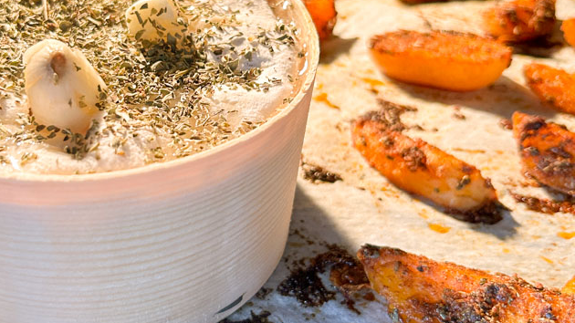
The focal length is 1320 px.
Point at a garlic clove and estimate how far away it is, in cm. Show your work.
Location: (62, 87)
Edges: (37, 42), (87, 130)
Size in the image = √((87 − 37)² + (130 − 42)²) = 101 px
Real size ≈ 2.5 cm
Distance = focal length × real size ÷ size in the image = 1320 × 2.5 ÷ 101 = 32.7 cm
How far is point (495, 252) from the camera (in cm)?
39.0
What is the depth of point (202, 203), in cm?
32.4
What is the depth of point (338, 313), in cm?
36.6
